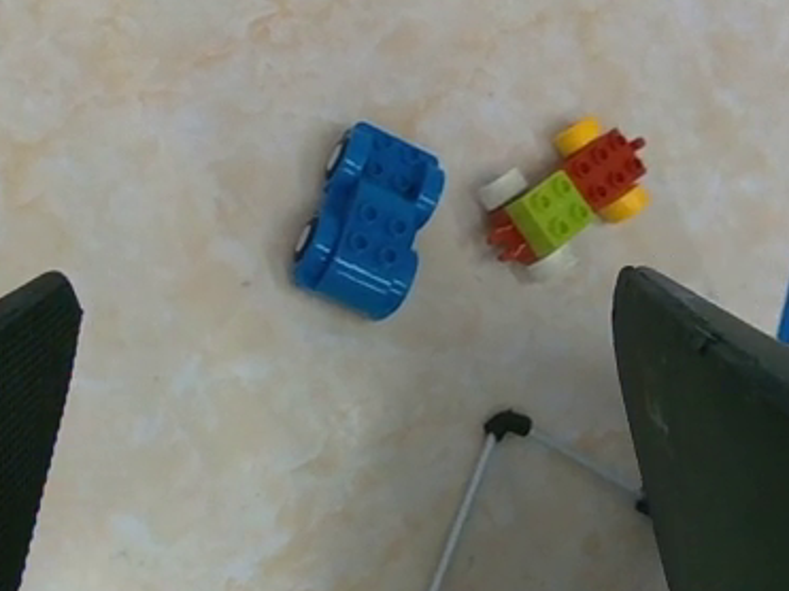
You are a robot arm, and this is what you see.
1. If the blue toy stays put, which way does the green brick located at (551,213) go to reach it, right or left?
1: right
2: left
2
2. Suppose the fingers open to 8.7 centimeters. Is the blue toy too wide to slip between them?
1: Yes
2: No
2
